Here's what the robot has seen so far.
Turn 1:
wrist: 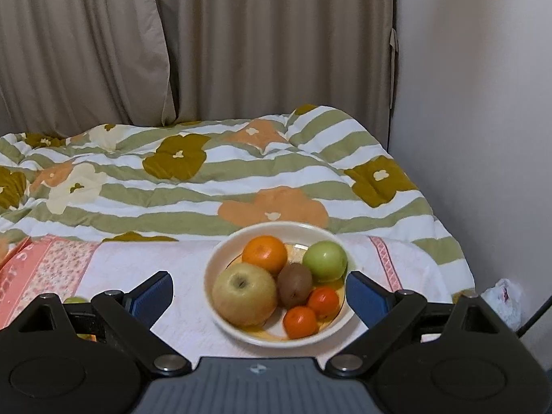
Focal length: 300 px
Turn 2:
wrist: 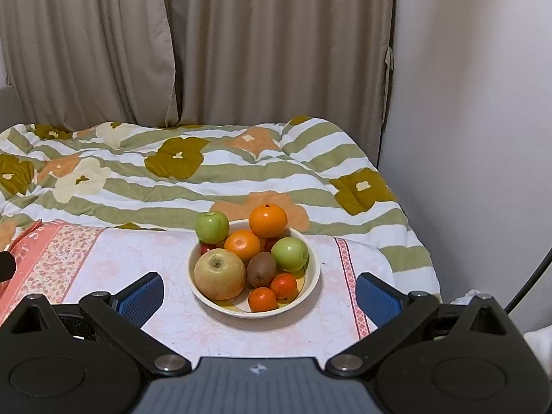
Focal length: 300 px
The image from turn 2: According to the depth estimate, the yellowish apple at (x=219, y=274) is 38.4 cm from the camera.
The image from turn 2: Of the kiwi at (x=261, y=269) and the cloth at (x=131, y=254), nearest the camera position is the kiwi.
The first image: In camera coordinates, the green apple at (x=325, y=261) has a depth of 34.9 cm.
